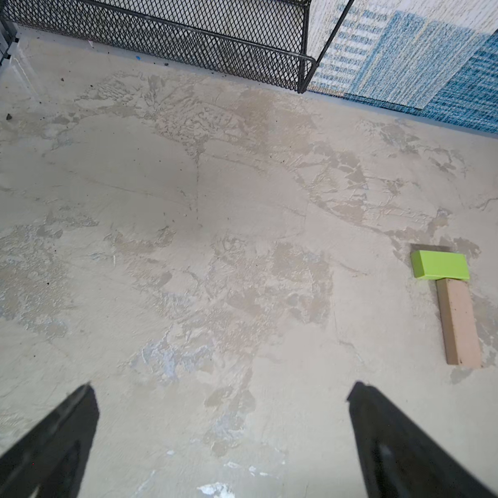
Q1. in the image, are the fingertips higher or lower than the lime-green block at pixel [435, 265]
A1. Lower.

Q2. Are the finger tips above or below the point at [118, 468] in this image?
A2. Above.

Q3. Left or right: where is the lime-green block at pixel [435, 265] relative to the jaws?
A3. Right.

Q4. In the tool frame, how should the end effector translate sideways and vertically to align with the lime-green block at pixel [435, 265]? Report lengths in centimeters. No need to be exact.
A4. Right 24 centimeters, then down 8 centimeters.

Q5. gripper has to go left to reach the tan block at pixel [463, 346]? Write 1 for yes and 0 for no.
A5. 0

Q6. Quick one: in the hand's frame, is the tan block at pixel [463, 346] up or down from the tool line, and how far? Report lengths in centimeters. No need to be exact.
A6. Down 14 centimeters.

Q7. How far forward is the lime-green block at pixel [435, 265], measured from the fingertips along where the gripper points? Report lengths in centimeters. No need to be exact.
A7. Approx. 22 centimeters.

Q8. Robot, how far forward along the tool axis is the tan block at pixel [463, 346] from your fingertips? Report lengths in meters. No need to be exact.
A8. Approx. 0.16 meters.

